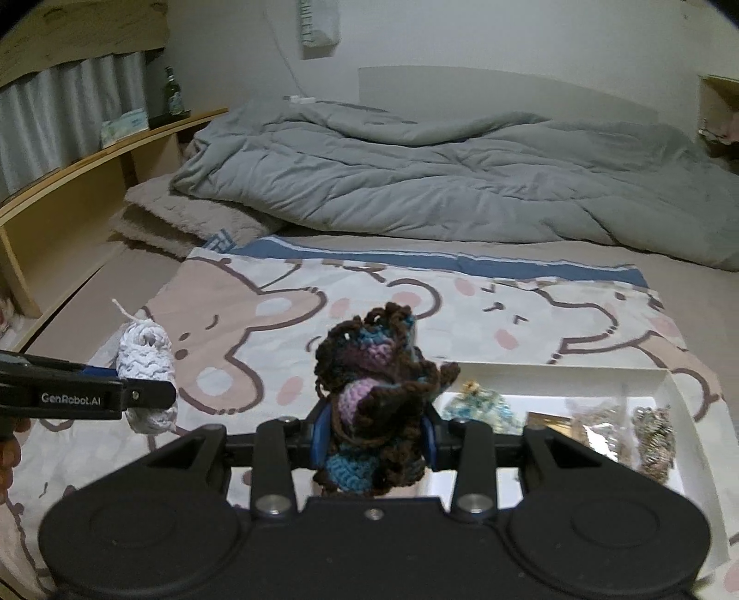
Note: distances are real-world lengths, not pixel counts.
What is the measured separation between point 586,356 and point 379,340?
43.0 cm

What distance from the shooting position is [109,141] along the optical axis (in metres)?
0.758

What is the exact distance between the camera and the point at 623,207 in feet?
2.173

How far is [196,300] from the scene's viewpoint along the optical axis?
58.2 centimetres

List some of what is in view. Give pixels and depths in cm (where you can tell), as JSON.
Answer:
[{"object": "bottle", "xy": [173, 95], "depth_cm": 99.3}, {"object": "rumpled grey duvet", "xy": [439, 180], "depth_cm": 77.7}, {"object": "shallow white box", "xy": [554, 372], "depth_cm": 36.5}, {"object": "beige fluffy blanket", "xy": [185, 222], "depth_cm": 71.5}, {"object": "wooden shelf", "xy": [93, 162]}]

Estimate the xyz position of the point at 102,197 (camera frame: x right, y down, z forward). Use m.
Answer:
(-0.988, -0.440, 0.879)

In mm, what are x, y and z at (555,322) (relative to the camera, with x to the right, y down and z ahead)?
(279, 4, 489)

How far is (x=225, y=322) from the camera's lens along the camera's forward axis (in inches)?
21.31

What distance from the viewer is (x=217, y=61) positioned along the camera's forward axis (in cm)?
100.4

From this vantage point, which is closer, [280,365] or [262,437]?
[262,437]

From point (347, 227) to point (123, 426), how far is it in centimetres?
62.1

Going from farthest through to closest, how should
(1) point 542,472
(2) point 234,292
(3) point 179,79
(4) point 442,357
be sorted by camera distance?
(3) point 179,79, (2) point 234,292, (4) point 442,357, (1) point 542,472

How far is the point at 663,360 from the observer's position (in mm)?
381

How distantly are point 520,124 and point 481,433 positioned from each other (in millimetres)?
1151

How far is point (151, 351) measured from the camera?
0.195 metres

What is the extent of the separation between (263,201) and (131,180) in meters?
0.785

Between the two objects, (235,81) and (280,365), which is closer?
(280,365)

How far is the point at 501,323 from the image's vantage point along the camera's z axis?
0.503 metres
